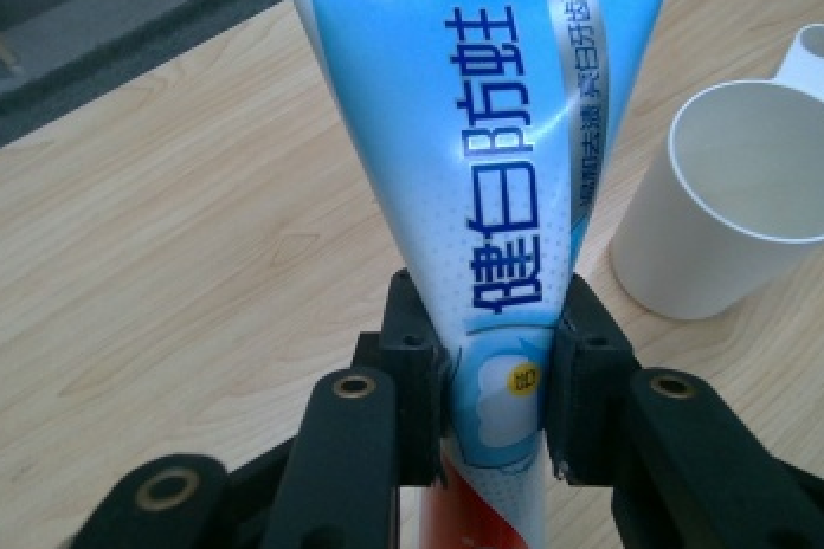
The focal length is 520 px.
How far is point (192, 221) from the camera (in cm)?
30.7
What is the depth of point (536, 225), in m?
0.079
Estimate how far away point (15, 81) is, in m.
1.205
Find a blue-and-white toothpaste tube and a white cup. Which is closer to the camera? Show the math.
Blue-and-white toothpaste tube: at (481, 81), depth ≈ 7.4 cm
White cup: at (761, 183), depth ≈ 24.0 cm
Depths: 7.4 < 24.0
Answer: blue-and-white toothpaste tube
